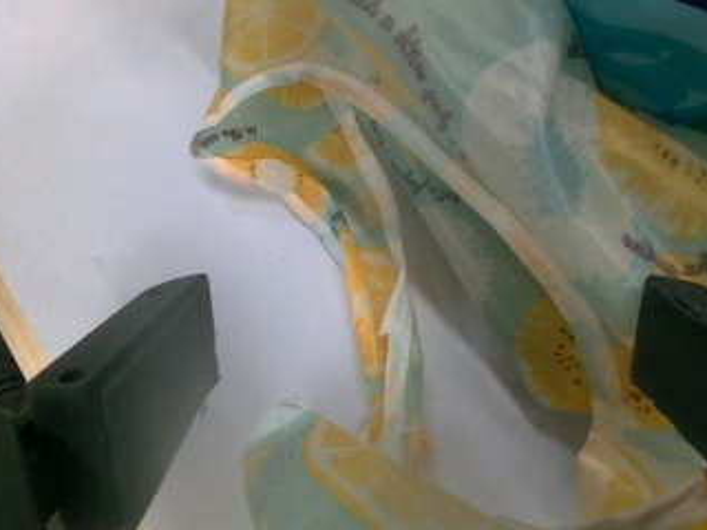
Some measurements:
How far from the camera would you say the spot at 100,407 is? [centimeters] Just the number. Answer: 5.9
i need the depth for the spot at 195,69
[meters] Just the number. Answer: 0.209
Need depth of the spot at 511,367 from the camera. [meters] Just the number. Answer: 0.160
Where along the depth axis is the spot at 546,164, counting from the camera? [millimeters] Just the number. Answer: 108
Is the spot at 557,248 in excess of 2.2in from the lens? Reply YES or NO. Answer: YES
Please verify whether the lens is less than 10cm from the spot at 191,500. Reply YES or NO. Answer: NO
